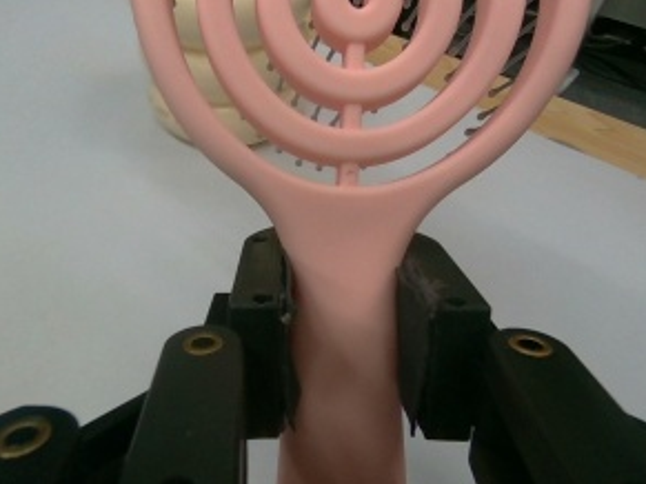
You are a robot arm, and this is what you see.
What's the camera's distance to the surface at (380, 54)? 430 mm
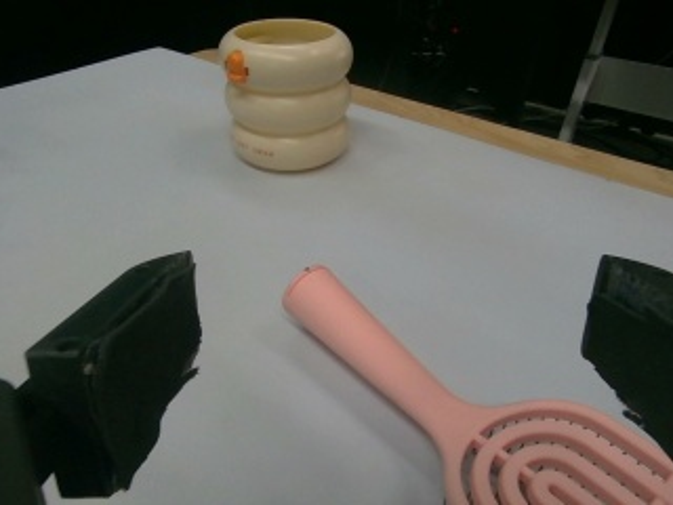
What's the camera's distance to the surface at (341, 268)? 285 mm
